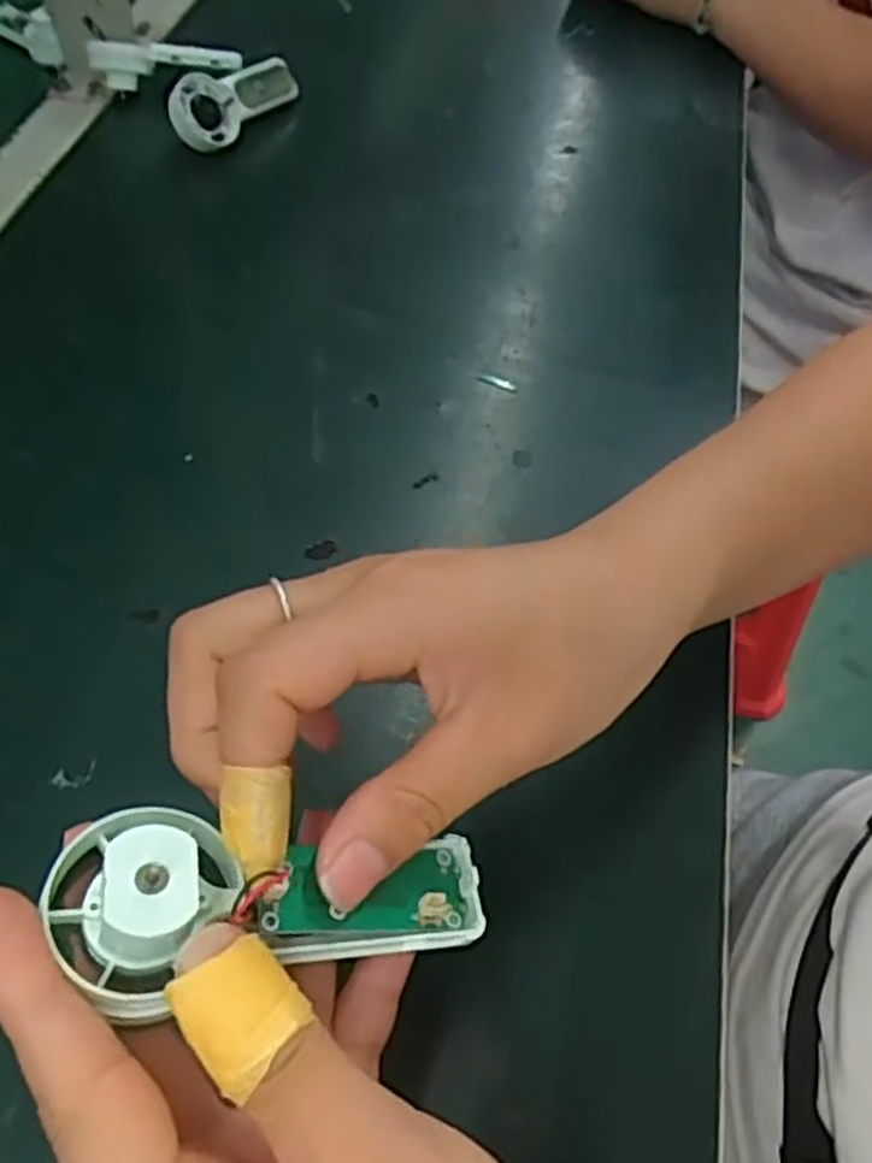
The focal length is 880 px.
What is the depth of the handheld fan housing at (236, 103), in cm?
53.2
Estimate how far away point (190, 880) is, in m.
0.174
